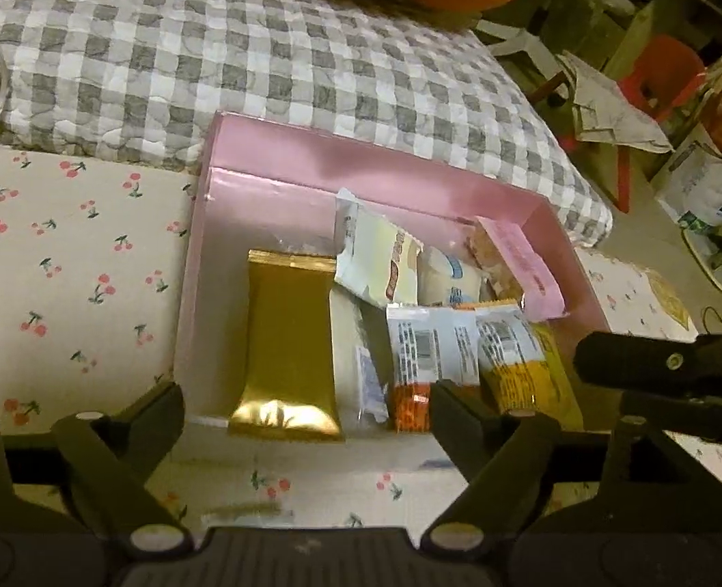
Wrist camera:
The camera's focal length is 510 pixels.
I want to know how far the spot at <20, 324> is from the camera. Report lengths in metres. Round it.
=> 0.20 m
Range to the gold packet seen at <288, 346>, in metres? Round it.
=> 0.20 m
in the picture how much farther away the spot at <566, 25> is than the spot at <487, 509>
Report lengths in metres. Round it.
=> 1.67 m
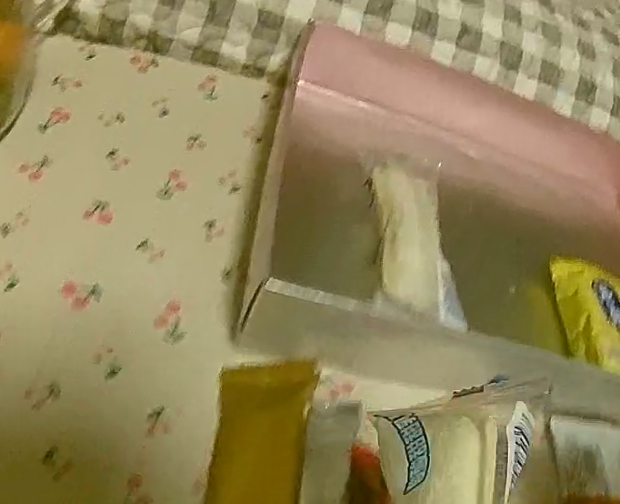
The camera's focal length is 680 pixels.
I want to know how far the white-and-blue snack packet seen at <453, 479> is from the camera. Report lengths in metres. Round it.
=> 0.14 m
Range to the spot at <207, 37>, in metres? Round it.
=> 0.38 m
